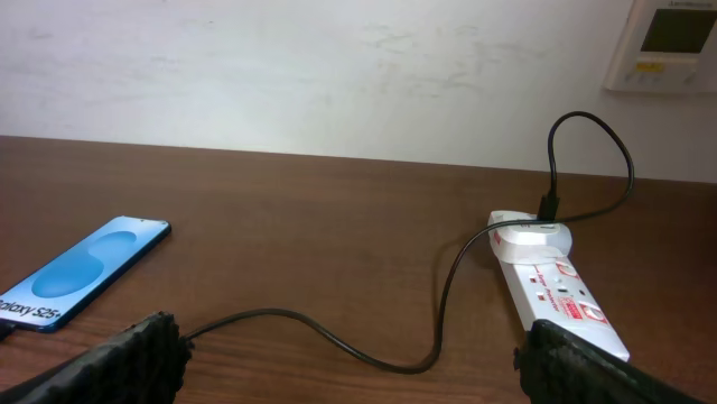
(1) tcp to the phone @ 56,292 along the approach axis, how far
[inches] No need to be exact. Return JSON.
Solution: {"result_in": 7}
(2) Sideways adjustment for the phone @ 56,292? [inches] No need to be exact. Return JSON. Positive means right.
Solution: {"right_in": -10}
